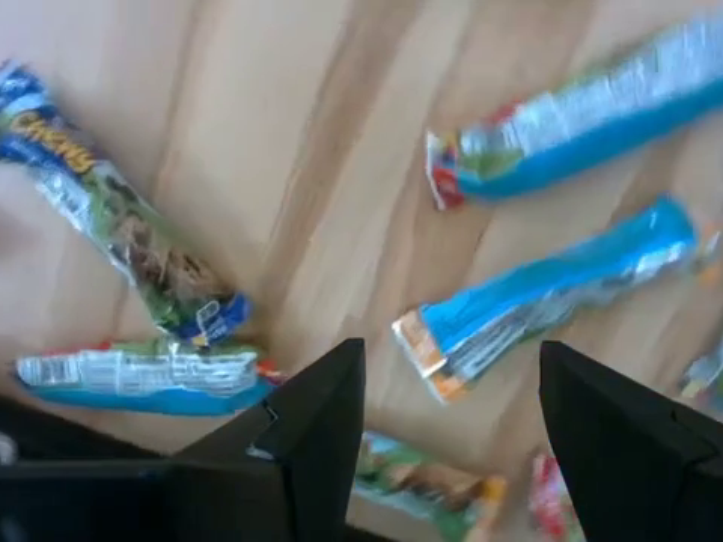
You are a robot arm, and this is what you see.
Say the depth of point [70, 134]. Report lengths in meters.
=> 0.203 m.
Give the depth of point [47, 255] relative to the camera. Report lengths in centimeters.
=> 23.6 cm.
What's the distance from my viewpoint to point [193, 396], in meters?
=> 0.225 m.
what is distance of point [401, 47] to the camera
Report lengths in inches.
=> 7.4 in.
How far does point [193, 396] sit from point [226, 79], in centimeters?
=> 13.7 cm.
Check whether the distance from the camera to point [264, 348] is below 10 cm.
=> No.
